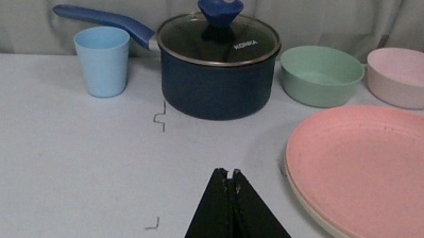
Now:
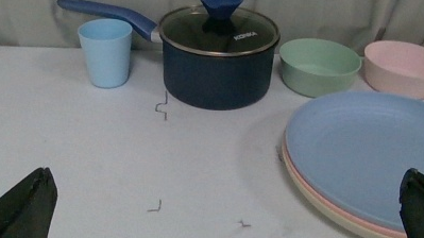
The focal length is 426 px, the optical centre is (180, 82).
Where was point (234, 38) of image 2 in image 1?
[234, 47]
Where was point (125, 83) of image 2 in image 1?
[123, 92]
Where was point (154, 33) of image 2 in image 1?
[152, 41]
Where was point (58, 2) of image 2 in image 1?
[54, 9]
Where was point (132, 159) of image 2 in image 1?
[129, 173]
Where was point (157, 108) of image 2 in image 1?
[155, 119]
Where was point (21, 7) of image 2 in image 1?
[16, 15]
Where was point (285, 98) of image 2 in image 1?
[286, 107]
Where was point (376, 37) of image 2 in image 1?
[379, 44]
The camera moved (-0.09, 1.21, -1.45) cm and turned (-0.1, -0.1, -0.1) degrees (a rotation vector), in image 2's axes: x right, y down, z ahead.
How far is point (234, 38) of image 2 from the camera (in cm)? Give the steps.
Same point in image 1: (234, 47)
Lens distortion: small
Corrected for the turn = (234, 47) rotated by (0.1, 0.1, 0.1) degrees = (235, 46)
Disparity in y = 46 - 38 = 8 px, too small to triangulate
Depth by eye: about 55.9 cm
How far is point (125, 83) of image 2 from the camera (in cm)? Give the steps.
Same point in image 1: (123, 92)
Lens distortion: small
Corrected for the turn = (123, 92) rotated by (0.1, 0.1, 0.1) degrees = (124, 91)
Disparity in y = 91 - 83 = 8 px, too small to triangulate
Depth by eye: about 64.9 cm
